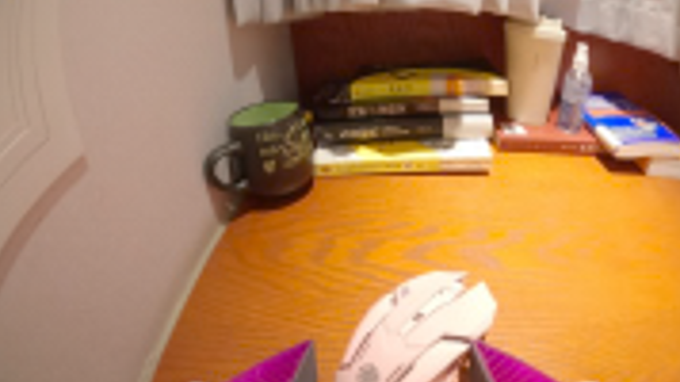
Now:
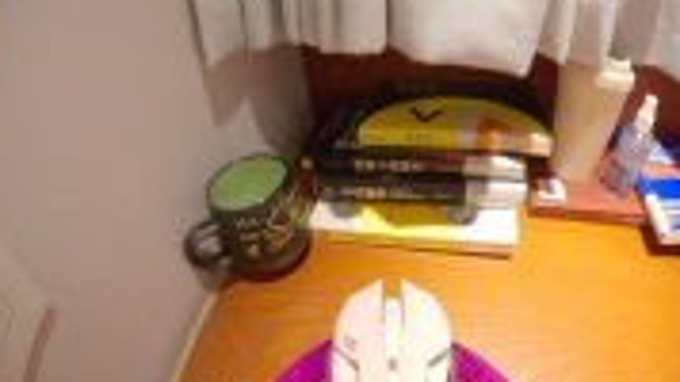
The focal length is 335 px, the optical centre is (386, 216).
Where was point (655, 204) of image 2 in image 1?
[604, 131]
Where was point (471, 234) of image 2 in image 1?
[453, 154]
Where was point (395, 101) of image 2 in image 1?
[376, 71]
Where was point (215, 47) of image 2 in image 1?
[243, 11]
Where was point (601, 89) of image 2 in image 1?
[540, 40]
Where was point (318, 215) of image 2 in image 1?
[319, 157]
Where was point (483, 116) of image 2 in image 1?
[449, 74]
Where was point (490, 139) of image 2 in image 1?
[458, 85]
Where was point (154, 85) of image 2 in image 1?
[198, 27]
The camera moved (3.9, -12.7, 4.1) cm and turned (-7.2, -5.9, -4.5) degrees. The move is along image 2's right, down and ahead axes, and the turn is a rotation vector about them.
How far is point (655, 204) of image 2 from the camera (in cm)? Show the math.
In image 1: (604, 131)
Lens distortion: too large to triangulate
Depth by eye ≈ 29.9 cm
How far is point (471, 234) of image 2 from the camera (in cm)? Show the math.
In image 1: (453, 154)
Lens distortion: small
Corrected for the turn = (453, 154) rotated by (7.2, 5.9, 4.5) degrees = (499, 114)
Parallax in y = 114 - 234 = -120 px
Pixels from centre = 114 - 216 = -102 px
Depth = (focal length × move down - pixels from centre × move ahead) / parallax = (335 × (-12.7) - (-102) × 4.1) / (-120) = (-4254.5 - (-418.2)) / (-120) = -3836.3 / (-120) = 32.0 cm
